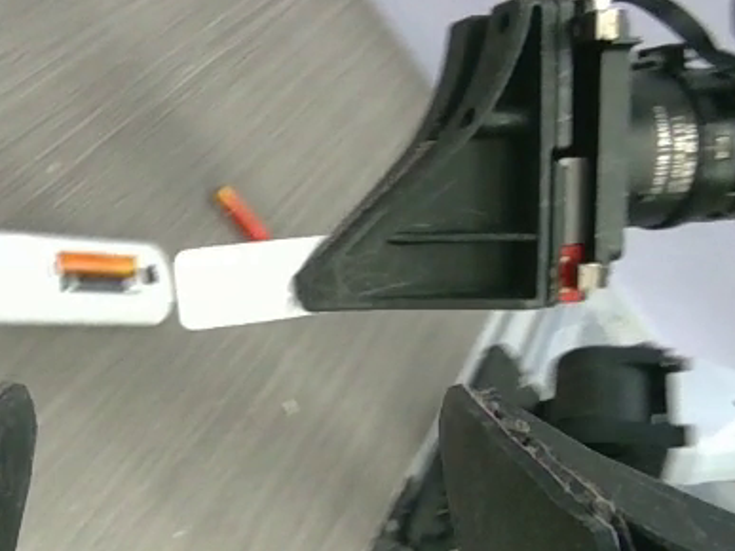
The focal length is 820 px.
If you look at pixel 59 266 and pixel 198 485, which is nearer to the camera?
pixel 59 266

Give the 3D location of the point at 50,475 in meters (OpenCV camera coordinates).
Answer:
(-0.150, 0.095, 0.370)

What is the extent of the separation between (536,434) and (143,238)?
372 millimetres

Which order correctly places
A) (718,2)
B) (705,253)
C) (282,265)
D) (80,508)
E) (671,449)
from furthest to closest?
(705,253), (718,2), (671,449), (80,508), (282,265)

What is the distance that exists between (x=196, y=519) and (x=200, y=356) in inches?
3.57

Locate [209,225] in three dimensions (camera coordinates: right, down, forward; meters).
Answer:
(-0.097, -0.031, 0.495)

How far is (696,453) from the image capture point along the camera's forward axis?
1.563ft

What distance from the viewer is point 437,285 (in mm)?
281

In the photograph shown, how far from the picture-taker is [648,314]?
33.37 inches

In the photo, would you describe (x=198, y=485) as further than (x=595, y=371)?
No

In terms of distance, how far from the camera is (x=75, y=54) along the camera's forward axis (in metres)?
0.466

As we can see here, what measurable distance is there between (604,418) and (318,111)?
29.2 cm

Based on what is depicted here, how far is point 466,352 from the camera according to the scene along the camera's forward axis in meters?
0.638

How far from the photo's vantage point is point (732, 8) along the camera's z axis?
2.156 ft

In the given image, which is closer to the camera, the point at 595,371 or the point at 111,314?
the point at 111,314

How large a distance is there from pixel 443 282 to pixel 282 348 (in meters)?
0.240

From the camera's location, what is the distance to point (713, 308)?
81.6 cm

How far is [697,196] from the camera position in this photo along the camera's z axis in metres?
0.296

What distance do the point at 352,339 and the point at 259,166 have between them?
0.131 metres

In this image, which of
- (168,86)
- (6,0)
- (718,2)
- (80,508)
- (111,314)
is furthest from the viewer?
(718,2)

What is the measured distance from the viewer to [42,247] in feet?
1.266

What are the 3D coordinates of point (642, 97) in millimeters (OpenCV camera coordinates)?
(90, -58, 285)

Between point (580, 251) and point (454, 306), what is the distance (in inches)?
1.73
